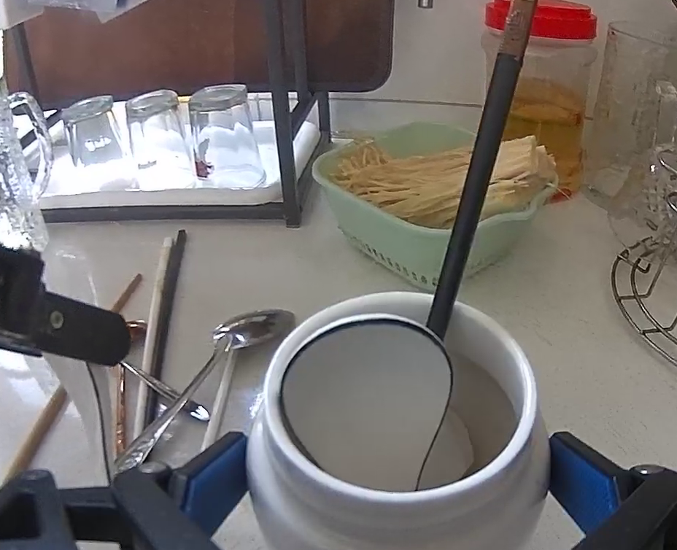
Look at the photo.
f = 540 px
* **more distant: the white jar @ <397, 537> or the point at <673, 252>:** point at <673, 252>
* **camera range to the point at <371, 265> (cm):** 36.8
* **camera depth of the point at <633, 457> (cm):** 22.9
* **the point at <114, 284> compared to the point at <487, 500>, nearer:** point at <487, 500>
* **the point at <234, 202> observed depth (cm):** 41.6
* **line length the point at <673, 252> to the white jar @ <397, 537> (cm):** 34.6
